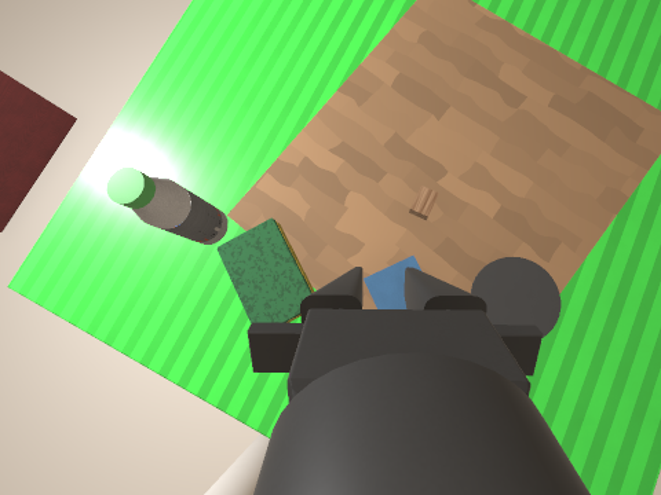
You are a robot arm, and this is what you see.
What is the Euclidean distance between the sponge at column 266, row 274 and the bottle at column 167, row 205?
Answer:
10.9 cm.
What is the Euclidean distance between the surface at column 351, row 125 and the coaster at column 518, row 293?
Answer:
26.4 cm.
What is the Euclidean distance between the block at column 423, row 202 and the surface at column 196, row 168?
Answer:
27.2 cm.
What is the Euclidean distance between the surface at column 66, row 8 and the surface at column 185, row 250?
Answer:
199.5 cm.
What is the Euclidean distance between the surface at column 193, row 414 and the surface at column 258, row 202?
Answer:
112.0 cm.
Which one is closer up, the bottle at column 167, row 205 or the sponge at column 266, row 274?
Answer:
The bottle.
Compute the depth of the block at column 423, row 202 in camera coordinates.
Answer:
34.0 cm.
